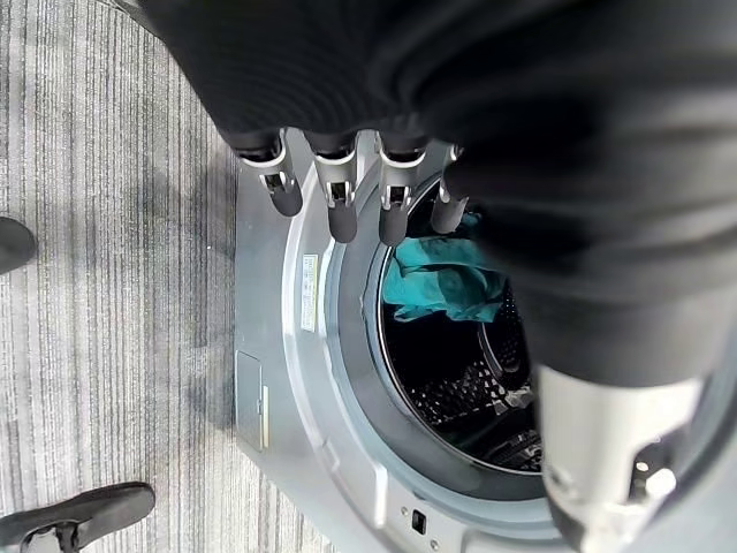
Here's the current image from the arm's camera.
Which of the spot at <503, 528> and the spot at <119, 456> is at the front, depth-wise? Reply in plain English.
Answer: The nearer one is the spot at <503, 528>.
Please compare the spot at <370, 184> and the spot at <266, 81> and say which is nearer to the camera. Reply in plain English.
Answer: That would be the spot at <266, 81>.
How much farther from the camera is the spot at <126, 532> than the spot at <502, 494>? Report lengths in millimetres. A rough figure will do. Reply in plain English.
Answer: Roughly 268 mm.
